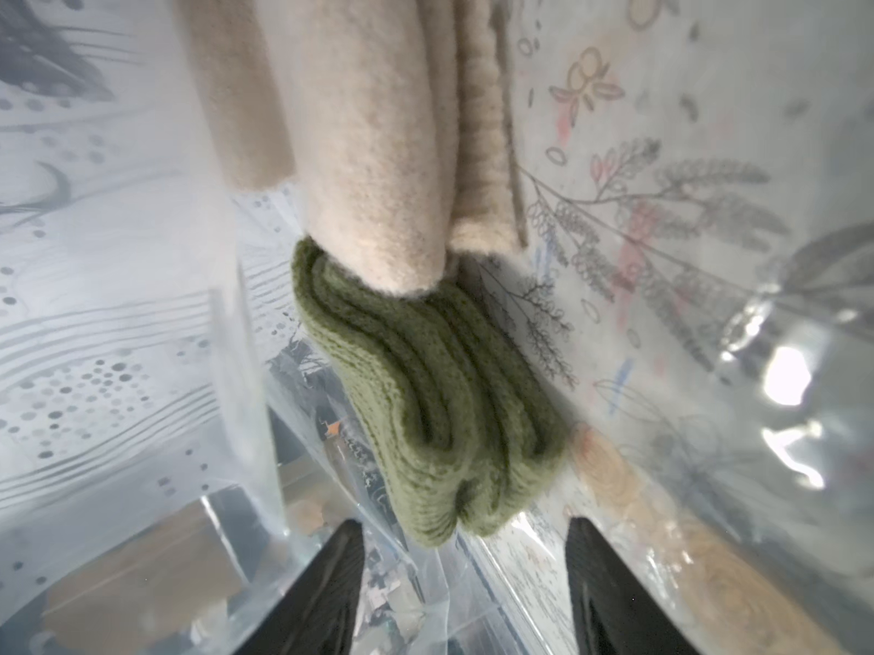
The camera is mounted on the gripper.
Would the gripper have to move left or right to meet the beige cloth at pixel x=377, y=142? left
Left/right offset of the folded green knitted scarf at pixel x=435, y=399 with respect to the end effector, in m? 0.011 m to the left
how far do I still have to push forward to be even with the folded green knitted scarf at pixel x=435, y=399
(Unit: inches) roughly 1.5 in
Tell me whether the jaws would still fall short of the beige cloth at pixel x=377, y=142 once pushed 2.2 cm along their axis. yes
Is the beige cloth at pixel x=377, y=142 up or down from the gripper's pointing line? up
